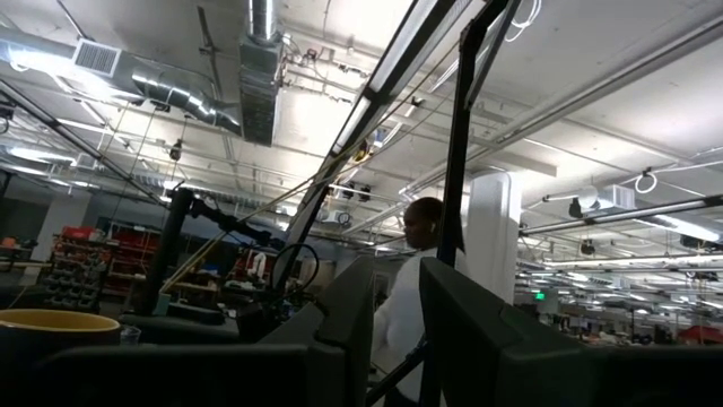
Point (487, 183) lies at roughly 4.16 meters from the camera.
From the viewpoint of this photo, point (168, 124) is 4.63 meters away.
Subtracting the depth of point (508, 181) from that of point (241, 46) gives -1.38 meters.
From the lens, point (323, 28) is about 2.68 meters away.
